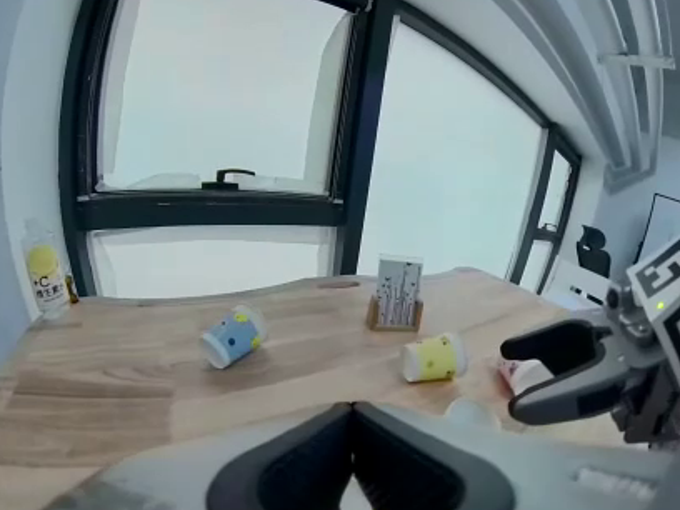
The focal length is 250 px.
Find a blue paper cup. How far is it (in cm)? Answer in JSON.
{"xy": [239, 335], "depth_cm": 32.5}
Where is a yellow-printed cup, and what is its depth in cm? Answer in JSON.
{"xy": [439, 359], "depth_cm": 33.2}
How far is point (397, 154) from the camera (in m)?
0.972
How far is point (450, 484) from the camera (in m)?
0.053
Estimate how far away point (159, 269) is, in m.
0.724
